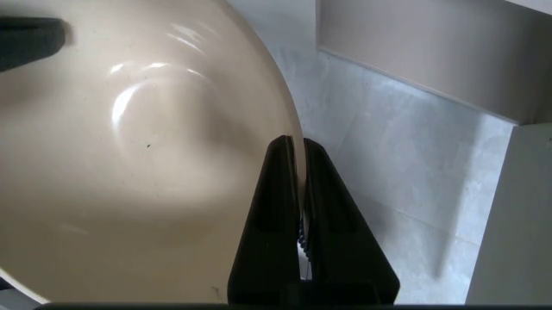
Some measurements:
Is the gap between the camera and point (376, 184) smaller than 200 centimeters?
yes

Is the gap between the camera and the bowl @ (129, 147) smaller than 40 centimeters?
yes

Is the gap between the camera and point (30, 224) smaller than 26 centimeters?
yes

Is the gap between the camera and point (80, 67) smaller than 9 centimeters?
no

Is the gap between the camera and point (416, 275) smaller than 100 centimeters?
yes

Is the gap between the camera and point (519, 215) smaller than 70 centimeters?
yes

